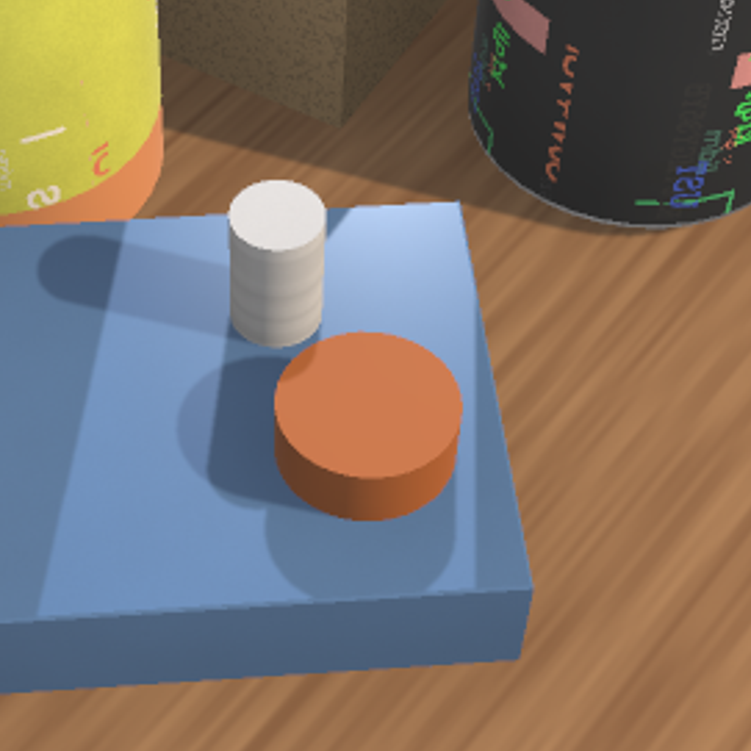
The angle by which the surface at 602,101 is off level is 90 degrees.
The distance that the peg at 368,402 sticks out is 0.5 inches.
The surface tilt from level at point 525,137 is 90 degrees.
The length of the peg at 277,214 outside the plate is 0.9 inches.
